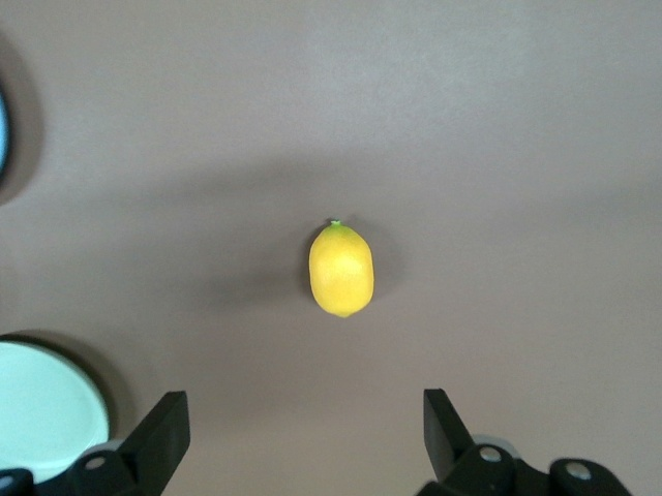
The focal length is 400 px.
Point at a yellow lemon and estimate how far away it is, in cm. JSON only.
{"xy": [341, 271], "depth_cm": 35.3}
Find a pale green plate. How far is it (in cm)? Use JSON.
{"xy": [41, 408], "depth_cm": 45.4}
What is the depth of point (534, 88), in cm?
36.2
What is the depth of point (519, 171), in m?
0.38
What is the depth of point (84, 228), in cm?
40.1
